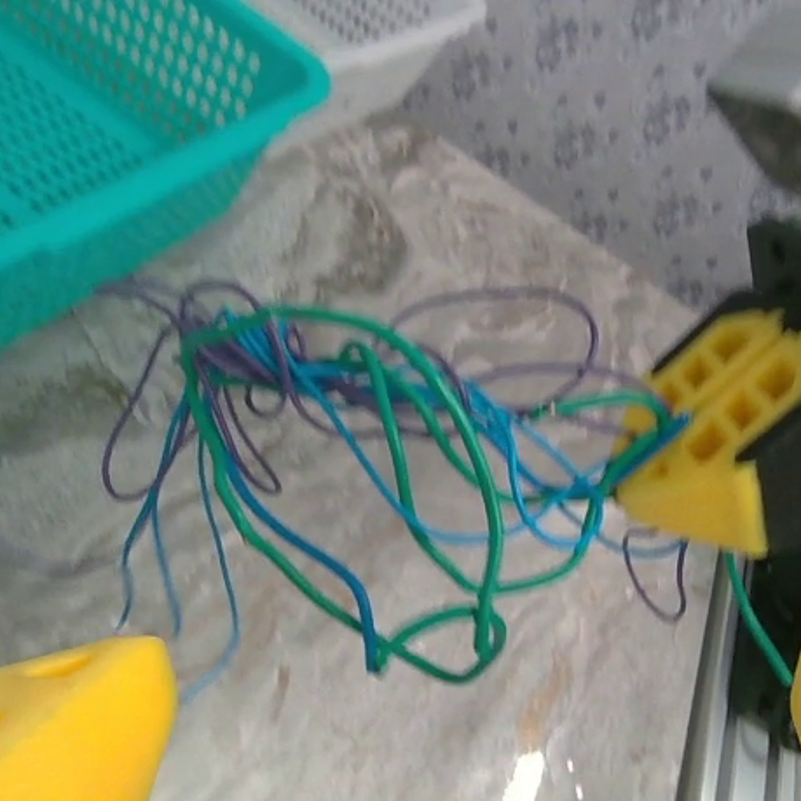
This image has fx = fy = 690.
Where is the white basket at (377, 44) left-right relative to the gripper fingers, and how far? Best guess: 67 millimetres to the left.
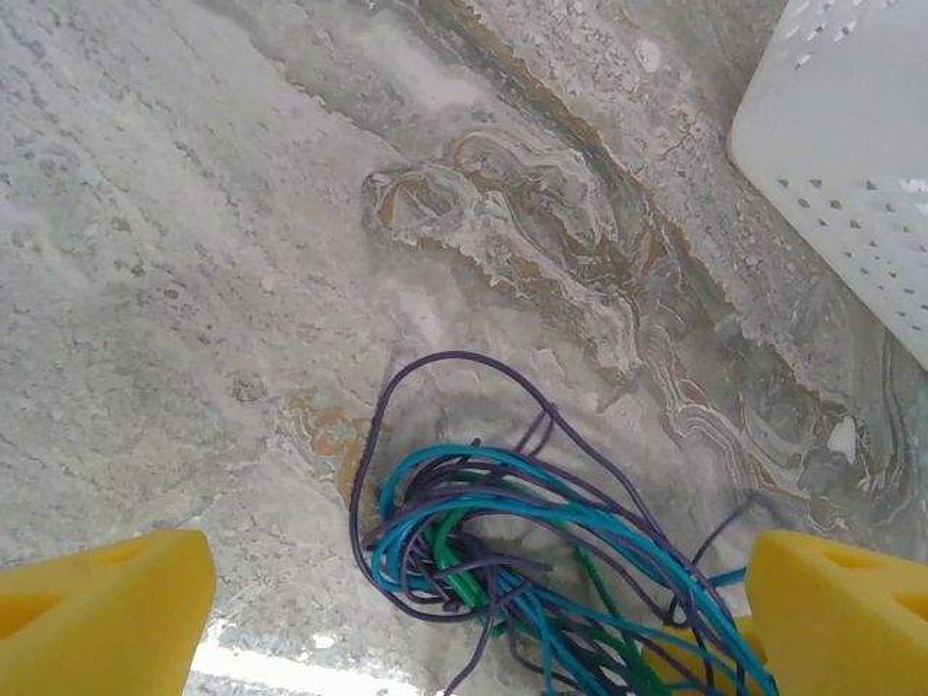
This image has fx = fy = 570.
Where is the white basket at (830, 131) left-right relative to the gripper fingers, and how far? Best guess: 97 millimetres to the right.
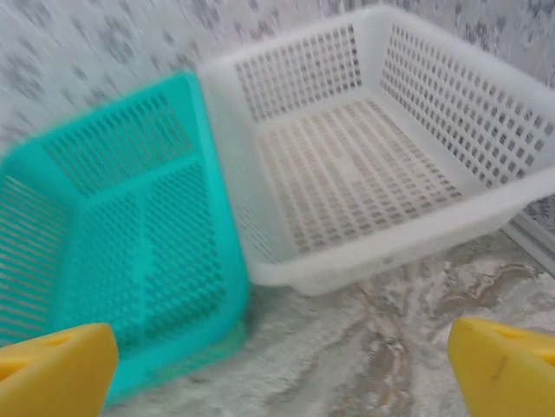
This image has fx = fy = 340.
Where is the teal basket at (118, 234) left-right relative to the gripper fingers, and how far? Best guess: 192 millimetres to the left.
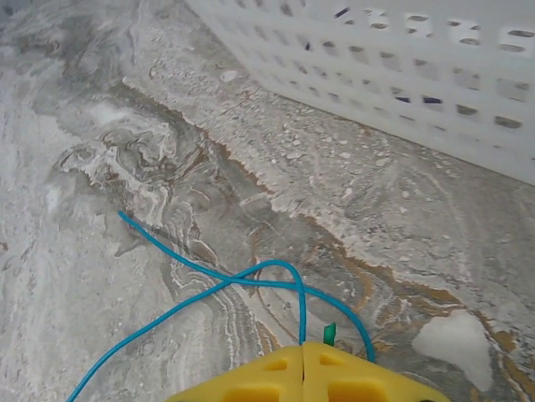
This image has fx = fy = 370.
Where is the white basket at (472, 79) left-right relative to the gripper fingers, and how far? Best guess: 40 millimetres to the right.
